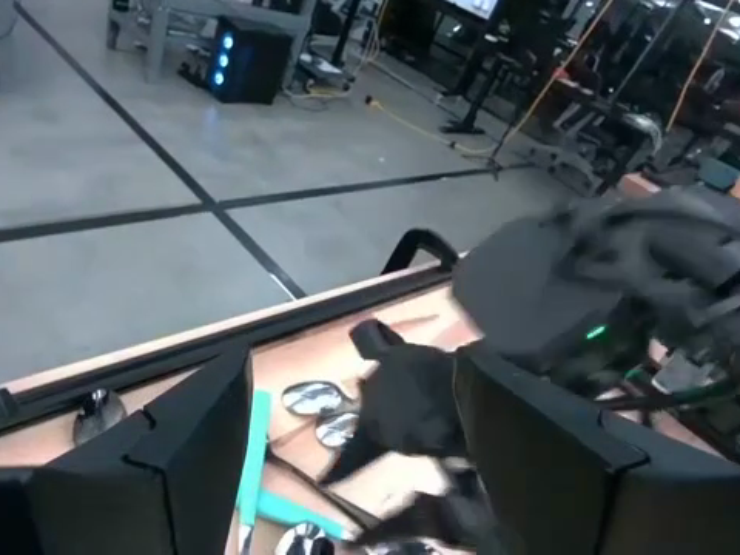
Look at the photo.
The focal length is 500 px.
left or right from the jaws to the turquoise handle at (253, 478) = left
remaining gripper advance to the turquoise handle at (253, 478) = 7.9 inches
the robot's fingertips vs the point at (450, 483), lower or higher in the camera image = higher
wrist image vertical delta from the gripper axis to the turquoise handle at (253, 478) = 8.2 inches down
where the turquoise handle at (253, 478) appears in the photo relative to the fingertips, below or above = below
